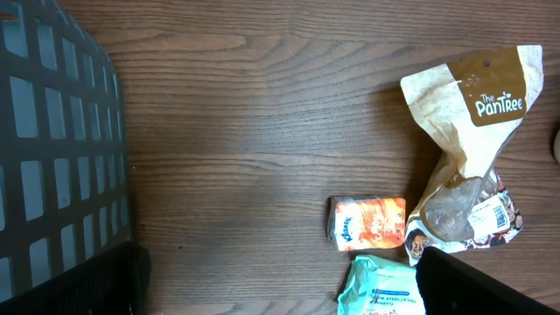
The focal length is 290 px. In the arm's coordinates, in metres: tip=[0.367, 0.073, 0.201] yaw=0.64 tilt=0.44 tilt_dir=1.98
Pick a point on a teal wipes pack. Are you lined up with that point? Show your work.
Teal wipes pack: at (380, 293)
Where the gripper would land: (258, 184)
Error right in the picture ≈ 0.126 m
Error up in the picture ≈ -0.111 m
Picture right, in the arm's axes = (cos(yaw), sin(yaw)) = (cos(0.64), sin(0.64)) = (0.802, 0.597)
Picture up, in the arm's axes = (-sin(yaw), cos(yaw)) = (-0.597, 0.802)
Move = error right × picture right + error up × picture up = 0.126 × (0.802, 0.597) + (-0.111) × (-0.597, 0.802) = (0.167, -0.014) m
Target = tip + move = (0.367, 0.073) + (0.167, -0.014) = (0.534, 0.059) m
Length of the move = √(0.167² + (-0.014)²) = 0.168 m
Lined up (within 0.02 m)? 0.168 ≥ 0.02, so no
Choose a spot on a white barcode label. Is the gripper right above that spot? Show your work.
White barcode label: at (488, 220)
Where the gripper would land: (258, 184)
Error right in the picture ≈ 0.246 m
Error up in the picture ≈ -0.036 m
Picture right, in the arm's axes = (cos(yaw), sin(yaw)) = (cos(0.64), sin(0.64)) = (0.802, 0.597)
Picture up, in the arm's axes = (-sin(yaw), cos(yaw)) = (-0.597, 0.802)
Move = error right × picture right + error up × picture up = 0.246 × (0.802, 0.597) + (-0.036) × (-0.597, 0.802) = (0.219, 0.118) m
Target = tip + move = (0.367, 0.073) + (0.219, 0.118) = (0.586, 0.191) m
Length of the move = √(0.219² + 0.118²) = 0.249 m
Lined up (within 0.02 m)? 0.249 ≥ 0.02, so no
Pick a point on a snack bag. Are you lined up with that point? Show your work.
Snack bag: at (471, 96)
Where the gripper would land: (258, 184)
Error right in the picture ≈ 0.183 m
Error up in the picture ≈ 0.085 m
Picture right, in the arm's axes = (cos(yaw), sin(yaw)) = (cos(0.64), sin(0.64)) = (0.802, 0.597)
Picture up, in the arm's axes = (-sin(yaw), cos(yaw)) = (-0.597, 0.802)
Move = error right × picture right + error up × picture up = 0.183 × (0.802, 0.597) + 0.085 × (-0.597, 0.802) = (0.096, 0.177) m
Target = tip + move = (0.367, 0.073) + (0.096, 0.177) = (0.463, 0.250) m
Length of the move = √(0.096² + 0.177²) = 0.201 m
Lined up (within 0.02 m)? 0.201 ≥ 0.02, so no
